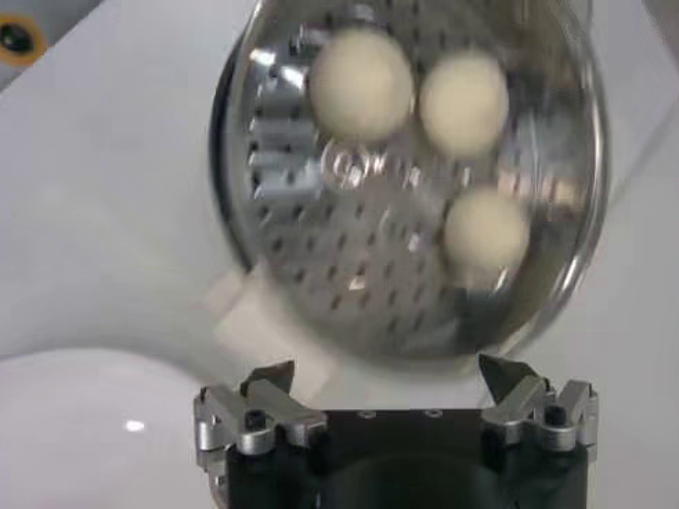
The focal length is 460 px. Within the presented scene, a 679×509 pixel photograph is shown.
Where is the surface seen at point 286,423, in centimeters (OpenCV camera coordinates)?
(-1.7, 5.7, 15.4)

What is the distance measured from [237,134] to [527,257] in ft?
0.829

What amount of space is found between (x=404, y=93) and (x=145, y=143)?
9.78 inches

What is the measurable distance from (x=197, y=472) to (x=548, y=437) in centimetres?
40.2

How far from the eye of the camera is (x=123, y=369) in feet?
1.352

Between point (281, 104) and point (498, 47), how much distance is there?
0.194 metres

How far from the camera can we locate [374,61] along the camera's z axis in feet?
0.998

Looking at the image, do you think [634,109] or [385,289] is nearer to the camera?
[385,289]

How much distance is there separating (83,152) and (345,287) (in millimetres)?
262

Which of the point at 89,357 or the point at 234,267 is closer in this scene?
the point at 89,357

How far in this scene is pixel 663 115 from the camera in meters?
0.692

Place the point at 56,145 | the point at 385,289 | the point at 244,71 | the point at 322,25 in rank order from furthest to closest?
the point at 56,145 → the point at 385,289 → the point at 322,25 → the point at 244,71

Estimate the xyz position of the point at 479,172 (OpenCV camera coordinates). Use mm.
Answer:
(120, -71, 386)

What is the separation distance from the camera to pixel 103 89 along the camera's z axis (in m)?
0.416

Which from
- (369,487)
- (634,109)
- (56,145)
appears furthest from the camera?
(634,109)

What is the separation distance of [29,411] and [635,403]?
1.897ft

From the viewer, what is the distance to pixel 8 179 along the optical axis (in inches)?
15.55

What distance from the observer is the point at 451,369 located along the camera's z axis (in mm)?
316

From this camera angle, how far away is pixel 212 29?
44.6 cm

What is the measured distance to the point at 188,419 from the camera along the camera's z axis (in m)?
0.441

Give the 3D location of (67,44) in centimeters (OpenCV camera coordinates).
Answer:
(-23.2, -17.9, 40.5)

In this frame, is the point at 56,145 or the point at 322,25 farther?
the point at 56,145

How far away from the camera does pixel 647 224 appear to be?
1.952 ft
